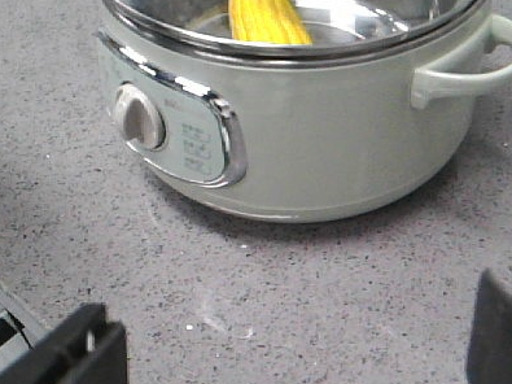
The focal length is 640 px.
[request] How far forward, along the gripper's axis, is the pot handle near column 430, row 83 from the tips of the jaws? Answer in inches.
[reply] 8.7 inches.
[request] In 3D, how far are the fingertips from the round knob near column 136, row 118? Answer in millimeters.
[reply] 262 millimeters.
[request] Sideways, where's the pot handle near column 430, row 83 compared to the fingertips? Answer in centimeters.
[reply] Right 7.1 centimeters.
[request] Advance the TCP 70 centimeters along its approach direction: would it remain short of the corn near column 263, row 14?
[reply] No.
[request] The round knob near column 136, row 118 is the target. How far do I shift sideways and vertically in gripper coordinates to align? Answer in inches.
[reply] Left 3.4 inches and down 1.1 inches.
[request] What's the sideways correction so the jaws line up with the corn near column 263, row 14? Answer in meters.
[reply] Left 0.017 meters.
